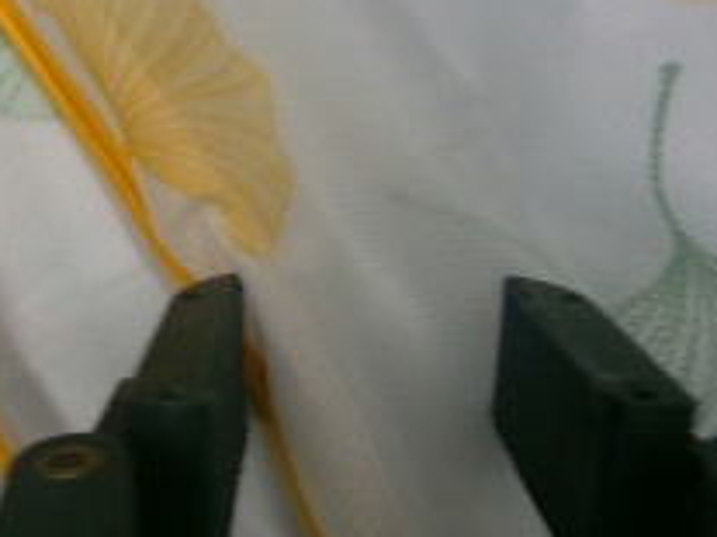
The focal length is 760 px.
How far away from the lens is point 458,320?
9.8cm

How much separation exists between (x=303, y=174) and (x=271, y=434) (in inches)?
1.37

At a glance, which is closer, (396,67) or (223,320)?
(223,320)

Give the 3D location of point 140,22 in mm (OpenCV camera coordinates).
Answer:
(-32, -35, 108)

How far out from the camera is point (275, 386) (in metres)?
0.096

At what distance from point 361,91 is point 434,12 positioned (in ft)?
0.060

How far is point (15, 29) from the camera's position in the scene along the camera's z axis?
0.121 m

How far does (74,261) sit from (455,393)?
0.058m

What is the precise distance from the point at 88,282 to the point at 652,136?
0.089 m

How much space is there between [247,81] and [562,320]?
0.054m

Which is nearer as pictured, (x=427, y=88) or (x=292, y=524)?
(x=292, y=524)

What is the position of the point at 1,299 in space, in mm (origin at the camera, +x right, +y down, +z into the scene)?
(-55, 5, 113)

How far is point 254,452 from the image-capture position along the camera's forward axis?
97 millimetres

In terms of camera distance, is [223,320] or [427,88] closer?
[223,320]

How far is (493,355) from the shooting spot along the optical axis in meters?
0.098

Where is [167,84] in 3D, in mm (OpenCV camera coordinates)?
(-26, -25, 103)

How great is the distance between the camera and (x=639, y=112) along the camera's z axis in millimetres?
124

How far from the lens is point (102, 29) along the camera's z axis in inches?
4.36

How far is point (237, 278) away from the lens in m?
0.095

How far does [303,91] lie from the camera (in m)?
0.116

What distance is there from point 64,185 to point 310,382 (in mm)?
53
